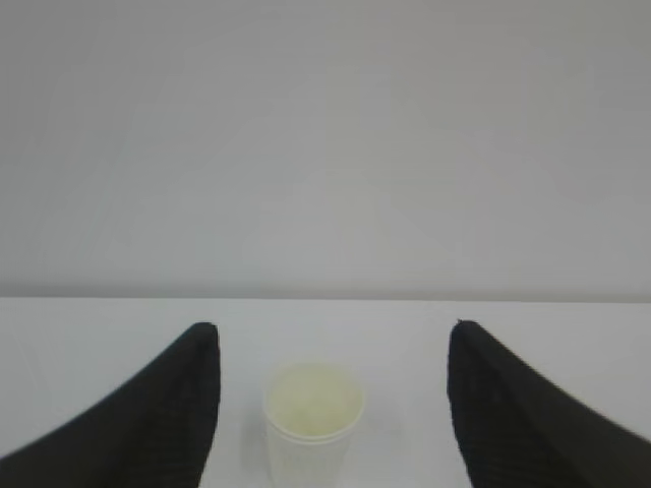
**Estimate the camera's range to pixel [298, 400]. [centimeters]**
Approx. 38.2 cm.

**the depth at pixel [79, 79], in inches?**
Approx. 18.3 in.

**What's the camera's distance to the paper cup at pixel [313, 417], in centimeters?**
Approx. 37.8 cm.

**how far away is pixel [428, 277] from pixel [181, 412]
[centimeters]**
Approx. 53.8 cm.

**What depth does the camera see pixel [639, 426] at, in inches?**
Approx. 18.7 in.

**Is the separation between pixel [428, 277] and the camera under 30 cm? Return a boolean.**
False

